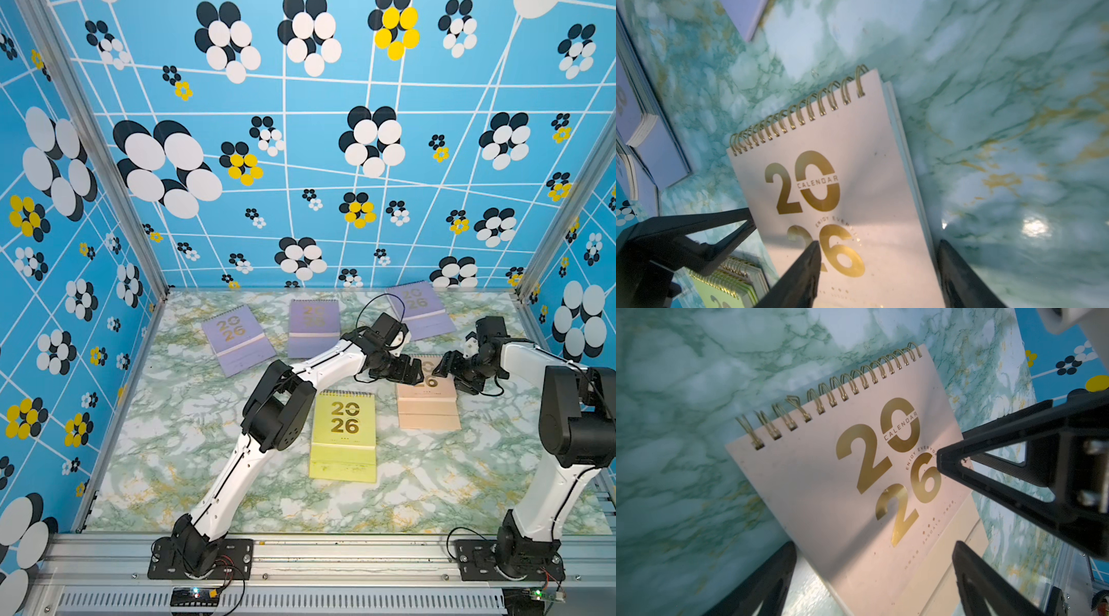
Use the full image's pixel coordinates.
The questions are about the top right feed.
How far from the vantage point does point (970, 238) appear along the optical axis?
0.275ft

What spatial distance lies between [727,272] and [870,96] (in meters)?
0.263

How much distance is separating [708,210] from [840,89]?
0.833 ft

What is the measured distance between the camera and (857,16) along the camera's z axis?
0.084 m

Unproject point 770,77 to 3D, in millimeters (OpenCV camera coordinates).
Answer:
(-62, -49, 123)

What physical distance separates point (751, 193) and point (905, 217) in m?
0.135

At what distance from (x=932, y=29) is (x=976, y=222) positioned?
0.271 feet

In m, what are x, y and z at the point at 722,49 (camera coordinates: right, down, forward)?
(-0.106, -0.074, 0.140)

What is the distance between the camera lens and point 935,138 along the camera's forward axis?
3.15 inches

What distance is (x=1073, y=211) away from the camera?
0.062 meters

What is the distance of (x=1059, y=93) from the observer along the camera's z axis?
5.6 centimetres

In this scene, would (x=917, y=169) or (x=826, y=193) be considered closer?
(x=917, y=169)

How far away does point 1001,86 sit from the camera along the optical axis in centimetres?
6.3

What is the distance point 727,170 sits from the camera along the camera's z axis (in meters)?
0.187

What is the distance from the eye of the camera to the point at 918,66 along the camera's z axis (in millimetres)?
76

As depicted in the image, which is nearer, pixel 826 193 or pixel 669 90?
pixel 826 193

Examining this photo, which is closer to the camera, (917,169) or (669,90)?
(917,169)
